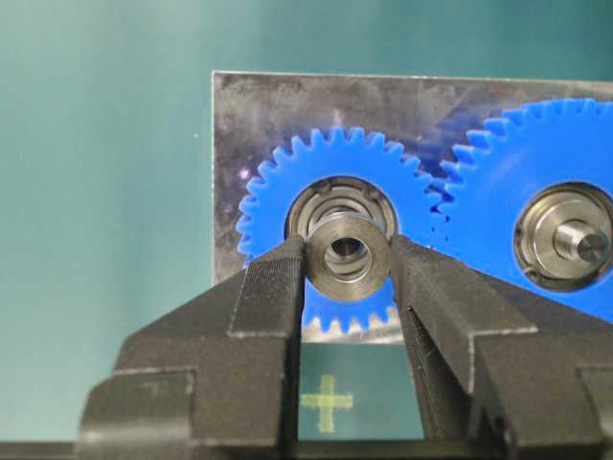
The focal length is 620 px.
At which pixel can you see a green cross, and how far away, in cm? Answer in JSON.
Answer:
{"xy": [326, 401], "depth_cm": 27.3}

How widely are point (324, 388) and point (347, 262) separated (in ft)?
0.36

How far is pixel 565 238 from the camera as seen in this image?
0.19 meters

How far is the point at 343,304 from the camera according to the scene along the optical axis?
0.20 meters

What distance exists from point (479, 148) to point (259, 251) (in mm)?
76

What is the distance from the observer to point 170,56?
0.24 meters

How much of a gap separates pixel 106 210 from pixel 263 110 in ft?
0.27

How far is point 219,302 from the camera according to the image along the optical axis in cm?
11.0

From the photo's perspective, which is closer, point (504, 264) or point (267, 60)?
point (504, 264)

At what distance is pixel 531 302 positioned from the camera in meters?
0.11

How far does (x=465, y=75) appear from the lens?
0.25 meters

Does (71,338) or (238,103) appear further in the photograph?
(71,338)

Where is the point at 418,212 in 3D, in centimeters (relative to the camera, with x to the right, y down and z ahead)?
(3.5, -0.9, 19.1)

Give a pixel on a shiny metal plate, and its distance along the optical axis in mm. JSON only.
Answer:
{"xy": [251, 119], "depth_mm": 223}

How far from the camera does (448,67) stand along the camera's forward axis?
24.7 cm

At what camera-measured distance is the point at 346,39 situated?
24.3 centimetres

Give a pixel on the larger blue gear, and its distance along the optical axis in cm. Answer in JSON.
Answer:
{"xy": [498, 187], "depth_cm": 19.0}

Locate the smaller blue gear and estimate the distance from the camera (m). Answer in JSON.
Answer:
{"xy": [273, 205], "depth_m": 0.190}

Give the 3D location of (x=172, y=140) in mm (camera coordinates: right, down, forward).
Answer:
(-53, -40, 250)

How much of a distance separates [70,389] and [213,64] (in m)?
0.15

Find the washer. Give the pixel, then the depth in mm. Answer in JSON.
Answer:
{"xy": [347, 255], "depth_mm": 181}

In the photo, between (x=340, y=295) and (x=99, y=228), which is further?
(x=99, y=228)
